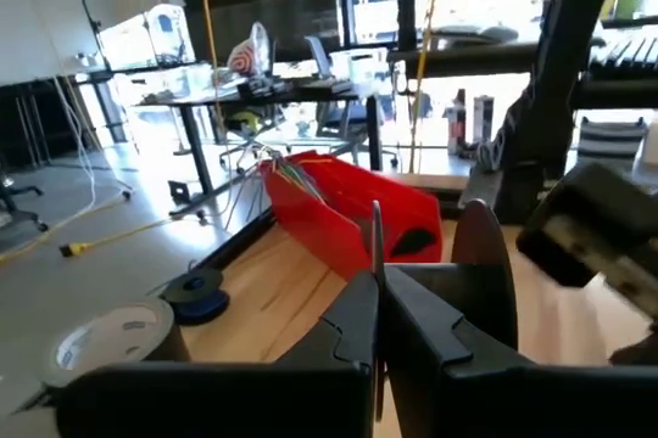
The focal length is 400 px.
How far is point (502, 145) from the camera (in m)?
0.537
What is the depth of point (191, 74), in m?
2.665
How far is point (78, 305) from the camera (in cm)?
206.2
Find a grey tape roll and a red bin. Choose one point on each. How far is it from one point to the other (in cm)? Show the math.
Grey tape roll: at (130, 333), depth ≈ 35.8 cm
Red bin: at (328, 224), depth ≈ 47.1 cm
Offset across the image ≈ 20.5 cm
Depth offset = 47.1 − 35.8 = 11.3 cm
Distance = √(offset across the image² + depth offset²) = √(20.5² + 11.3²) = 23.4 cm
